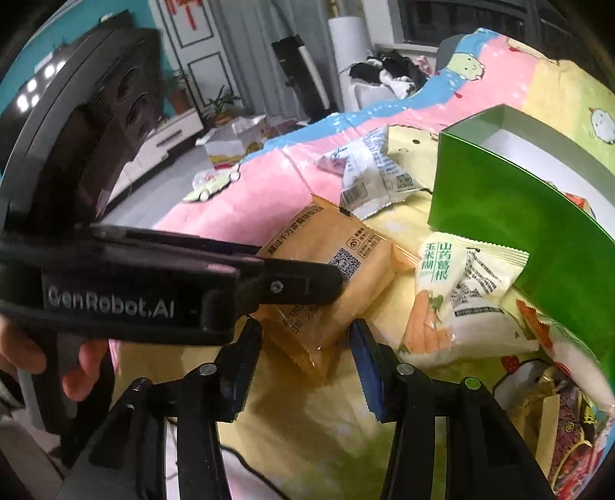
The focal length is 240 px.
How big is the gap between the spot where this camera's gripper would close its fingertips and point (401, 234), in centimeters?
9.3

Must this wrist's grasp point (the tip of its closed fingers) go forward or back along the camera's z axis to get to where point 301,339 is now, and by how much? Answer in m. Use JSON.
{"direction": "back", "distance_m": 0.023}

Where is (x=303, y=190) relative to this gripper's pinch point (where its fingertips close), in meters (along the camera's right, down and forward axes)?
(-0.003, -0.097, 0.062)

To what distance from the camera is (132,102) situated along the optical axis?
6.3 cm

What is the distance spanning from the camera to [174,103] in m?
1.39

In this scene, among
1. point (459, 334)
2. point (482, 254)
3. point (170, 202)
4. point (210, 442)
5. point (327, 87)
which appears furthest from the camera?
point (170, 202)

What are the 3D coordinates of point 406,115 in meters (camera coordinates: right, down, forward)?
(0.142, -0.208, 0.267)

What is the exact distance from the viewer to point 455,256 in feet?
0.35

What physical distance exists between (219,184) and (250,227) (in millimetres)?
70

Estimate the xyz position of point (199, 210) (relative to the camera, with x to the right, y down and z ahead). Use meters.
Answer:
(-0.100, -0.050, 0.204)

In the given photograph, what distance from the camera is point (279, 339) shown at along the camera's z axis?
4.37 inches

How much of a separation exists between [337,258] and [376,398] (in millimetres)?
70

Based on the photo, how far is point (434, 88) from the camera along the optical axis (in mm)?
297

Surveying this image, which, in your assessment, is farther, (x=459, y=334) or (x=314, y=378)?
(x=314, y=378)

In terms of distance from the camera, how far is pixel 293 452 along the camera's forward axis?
83 millimetres

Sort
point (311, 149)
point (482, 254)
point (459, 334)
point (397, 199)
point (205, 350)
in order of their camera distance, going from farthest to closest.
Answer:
point (311, 149), point (397, 199), point (205, 350), point (482, 254), point (459, 334)

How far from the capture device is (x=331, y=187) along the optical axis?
0.628ft

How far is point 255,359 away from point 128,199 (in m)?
1.99

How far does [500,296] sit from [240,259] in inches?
4.99

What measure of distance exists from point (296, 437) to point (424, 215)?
0.17m

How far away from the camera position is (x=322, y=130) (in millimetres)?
262

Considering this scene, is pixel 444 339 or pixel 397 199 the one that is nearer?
pixel 444 339

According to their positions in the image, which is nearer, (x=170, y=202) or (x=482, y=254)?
(x=482, y=254)

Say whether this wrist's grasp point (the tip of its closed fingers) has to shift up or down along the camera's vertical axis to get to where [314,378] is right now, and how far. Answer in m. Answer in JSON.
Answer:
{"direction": "down", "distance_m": 0.020}

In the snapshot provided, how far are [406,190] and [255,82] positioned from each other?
2024mm

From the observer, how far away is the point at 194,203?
0.21 m

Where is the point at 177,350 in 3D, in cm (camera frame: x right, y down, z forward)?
(-8.1, 5.5, 12.7)
